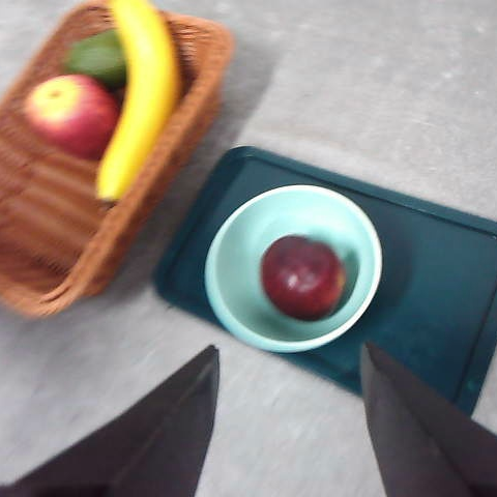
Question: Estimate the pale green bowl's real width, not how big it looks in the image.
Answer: I'd put it at 12.3 cm.

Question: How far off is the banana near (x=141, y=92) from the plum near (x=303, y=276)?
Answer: approx 22.7 cm

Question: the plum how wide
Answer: Looks like 6.0 cm.

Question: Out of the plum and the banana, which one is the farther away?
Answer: The banana, it's more distant.

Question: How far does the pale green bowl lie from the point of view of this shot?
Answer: Its depth is about 34.3 cm.

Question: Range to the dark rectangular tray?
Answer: It's about 34.4 cm away.

